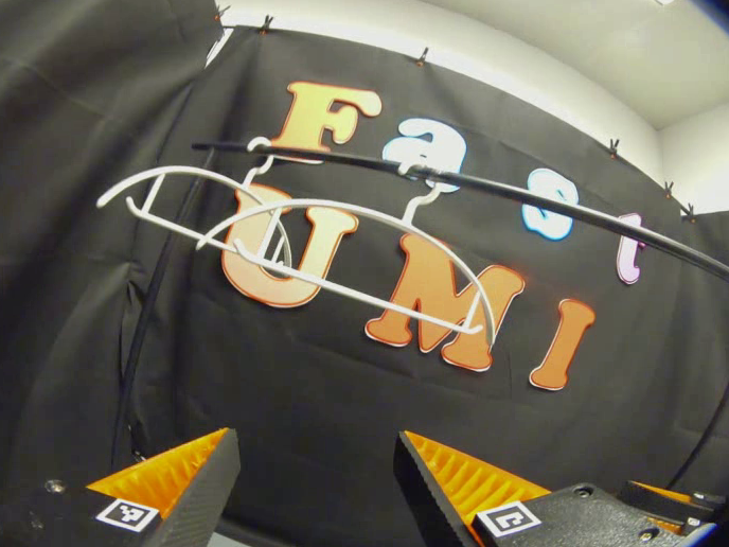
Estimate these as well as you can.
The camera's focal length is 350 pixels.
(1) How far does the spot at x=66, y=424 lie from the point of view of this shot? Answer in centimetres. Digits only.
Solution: 51.7
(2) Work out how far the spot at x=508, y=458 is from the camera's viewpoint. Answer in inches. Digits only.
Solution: 30.0
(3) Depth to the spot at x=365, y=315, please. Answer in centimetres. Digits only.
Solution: 81.1
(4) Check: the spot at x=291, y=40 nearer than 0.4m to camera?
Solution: no
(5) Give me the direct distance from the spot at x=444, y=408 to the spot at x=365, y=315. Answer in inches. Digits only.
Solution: 14.1
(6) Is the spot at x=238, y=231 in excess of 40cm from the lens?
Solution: yes
